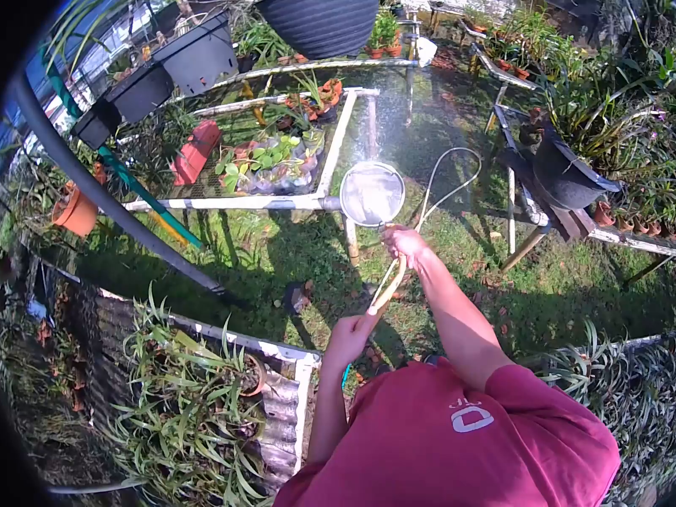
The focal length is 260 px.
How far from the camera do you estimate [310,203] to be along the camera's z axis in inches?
43.87

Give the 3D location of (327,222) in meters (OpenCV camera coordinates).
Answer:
(-0.075, -0.206, 1.745)

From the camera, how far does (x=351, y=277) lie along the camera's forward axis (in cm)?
158.6

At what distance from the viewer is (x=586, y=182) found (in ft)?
1.981

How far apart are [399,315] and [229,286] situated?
1131 millimetres

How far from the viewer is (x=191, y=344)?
2.147ft

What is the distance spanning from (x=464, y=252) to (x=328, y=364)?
139.5 cm

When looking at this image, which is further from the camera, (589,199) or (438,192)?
(438,192)

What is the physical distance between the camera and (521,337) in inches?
48.95

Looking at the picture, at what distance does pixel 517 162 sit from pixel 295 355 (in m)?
1.321

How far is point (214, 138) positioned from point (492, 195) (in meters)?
1.996

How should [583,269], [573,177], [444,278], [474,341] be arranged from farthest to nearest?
[583,269] → [573,177] → [444,278] → [474,341]

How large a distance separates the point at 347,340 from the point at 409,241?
241mm

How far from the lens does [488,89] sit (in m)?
2.205

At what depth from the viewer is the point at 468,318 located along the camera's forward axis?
0.397 m

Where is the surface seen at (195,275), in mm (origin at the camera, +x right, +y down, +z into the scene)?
(-653, 92, 1053)

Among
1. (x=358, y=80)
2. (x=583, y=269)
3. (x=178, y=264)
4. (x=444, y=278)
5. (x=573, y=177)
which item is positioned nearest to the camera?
(x=444, y=278)

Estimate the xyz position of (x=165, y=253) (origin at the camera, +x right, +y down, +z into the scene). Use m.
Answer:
(-0.668, -0.005, 0.842)

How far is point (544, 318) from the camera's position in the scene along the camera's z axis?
1.238 meters

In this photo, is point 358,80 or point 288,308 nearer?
point 288,308

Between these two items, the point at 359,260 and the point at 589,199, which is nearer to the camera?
the point at 589,199

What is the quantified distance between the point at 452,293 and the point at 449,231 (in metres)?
1.292

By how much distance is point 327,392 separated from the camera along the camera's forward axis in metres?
0.411
